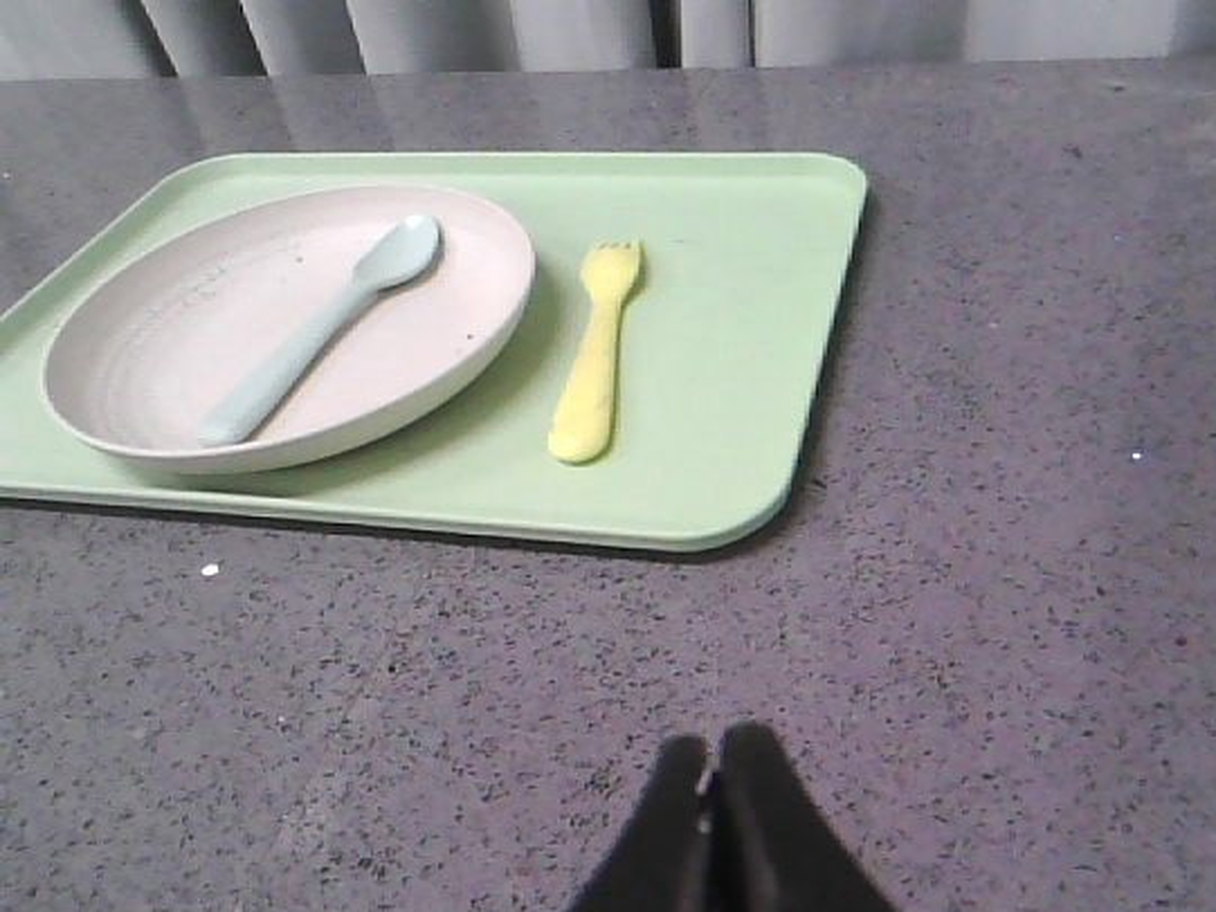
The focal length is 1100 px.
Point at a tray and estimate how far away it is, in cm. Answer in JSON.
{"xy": [747, 234], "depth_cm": 50.5}
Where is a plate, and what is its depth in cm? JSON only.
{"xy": [167, 335], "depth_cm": 48.2}
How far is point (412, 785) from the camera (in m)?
0.307
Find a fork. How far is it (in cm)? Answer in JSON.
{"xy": [581, 425], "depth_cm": 40.7}
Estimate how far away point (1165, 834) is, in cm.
27.3
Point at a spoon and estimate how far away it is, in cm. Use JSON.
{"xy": [407, 248], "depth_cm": 50.1}
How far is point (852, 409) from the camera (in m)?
0.407
